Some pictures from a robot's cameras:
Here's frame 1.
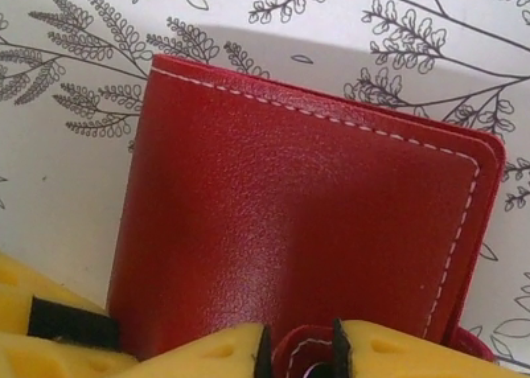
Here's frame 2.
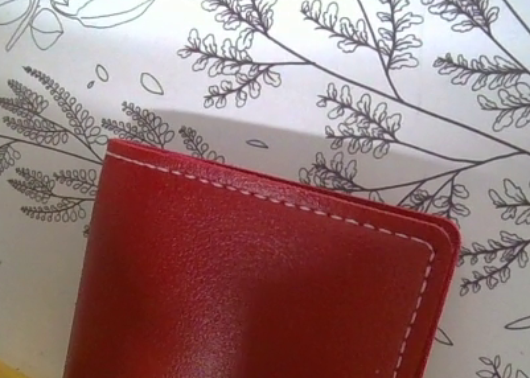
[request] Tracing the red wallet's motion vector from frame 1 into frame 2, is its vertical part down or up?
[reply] Down
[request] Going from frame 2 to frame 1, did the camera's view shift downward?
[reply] Yes
